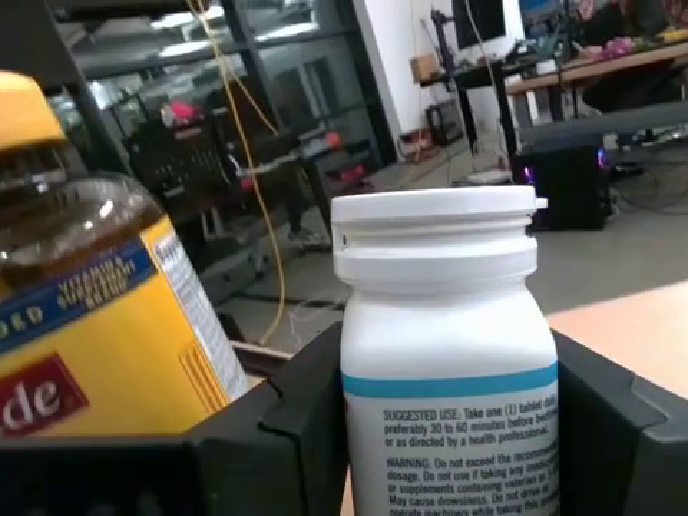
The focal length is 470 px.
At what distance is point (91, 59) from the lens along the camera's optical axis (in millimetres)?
3382

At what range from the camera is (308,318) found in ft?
9.05

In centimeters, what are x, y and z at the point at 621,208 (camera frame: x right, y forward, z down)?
(173.3, 271.1, -31.0)

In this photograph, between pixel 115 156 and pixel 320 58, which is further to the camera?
pixel 320 58

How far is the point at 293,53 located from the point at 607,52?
2931mm

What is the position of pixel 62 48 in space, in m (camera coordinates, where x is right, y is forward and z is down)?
(-1.814, 3.220, -1.365)

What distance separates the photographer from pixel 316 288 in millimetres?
3172

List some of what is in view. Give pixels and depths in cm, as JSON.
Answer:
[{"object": "amber bottle", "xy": [52, 273], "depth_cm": 10.2}, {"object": "white-capped bottle", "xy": [442, 344], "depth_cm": 7.0}]

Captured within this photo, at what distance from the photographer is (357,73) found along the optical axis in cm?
506.2

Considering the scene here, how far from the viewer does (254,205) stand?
111.24 inches

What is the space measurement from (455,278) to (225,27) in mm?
4559

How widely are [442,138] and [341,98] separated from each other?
1.17 m

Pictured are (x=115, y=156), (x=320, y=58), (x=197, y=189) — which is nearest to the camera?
(x=197, y=189)

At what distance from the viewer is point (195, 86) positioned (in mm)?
3854

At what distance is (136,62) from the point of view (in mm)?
3572

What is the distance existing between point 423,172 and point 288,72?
1628 millimetres

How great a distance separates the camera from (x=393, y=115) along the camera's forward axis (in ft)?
16.08

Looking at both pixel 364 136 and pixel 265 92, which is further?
pixel 364 136
